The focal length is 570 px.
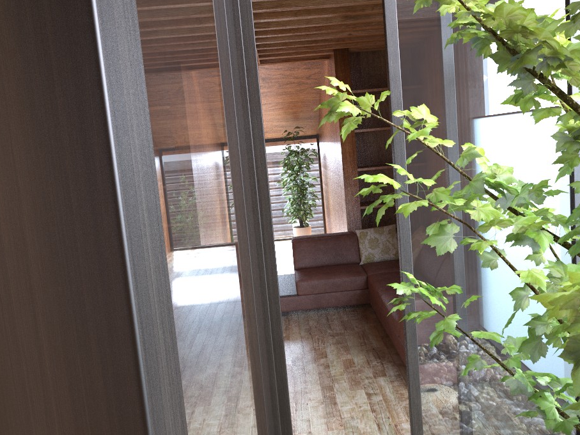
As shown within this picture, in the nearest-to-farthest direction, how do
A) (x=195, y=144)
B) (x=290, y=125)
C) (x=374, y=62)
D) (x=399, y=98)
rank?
1. (x=195, y=144)
2. (x=399, y=98)
3. (x=374, y=62)
4. (x=290, y=125)

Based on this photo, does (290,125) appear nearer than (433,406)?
No

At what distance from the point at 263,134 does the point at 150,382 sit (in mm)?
2024

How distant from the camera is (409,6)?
216 cm

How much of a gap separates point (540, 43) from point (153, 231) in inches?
48.3

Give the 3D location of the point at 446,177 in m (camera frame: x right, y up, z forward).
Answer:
(0.63, 0.16, 2.25)

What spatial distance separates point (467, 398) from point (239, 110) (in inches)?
59.8

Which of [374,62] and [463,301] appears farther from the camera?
[374,62]

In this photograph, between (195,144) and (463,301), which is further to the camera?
(463,301)

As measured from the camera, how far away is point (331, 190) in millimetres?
7063

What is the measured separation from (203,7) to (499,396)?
2.02 meters

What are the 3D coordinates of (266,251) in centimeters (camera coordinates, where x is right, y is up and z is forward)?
(-9, -14, 225)

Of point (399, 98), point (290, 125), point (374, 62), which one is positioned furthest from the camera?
point (290, 125)

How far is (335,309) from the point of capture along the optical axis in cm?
492

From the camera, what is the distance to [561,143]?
1551 millimetres

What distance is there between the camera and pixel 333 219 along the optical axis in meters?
7.17

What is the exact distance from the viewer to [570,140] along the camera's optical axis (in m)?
1.55

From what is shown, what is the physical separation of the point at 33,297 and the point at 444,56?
7.28ft

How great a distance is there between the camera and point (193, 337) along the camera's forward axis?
69 cm

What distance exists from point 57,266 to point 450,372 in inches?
93.9

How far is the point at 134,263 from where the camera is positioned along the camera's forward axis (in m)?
0.19

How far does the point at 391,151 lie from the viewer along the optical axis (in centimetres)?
596

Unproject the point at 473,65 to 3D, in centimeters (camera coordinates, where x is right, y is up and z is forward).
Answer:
(72, 60, 220)
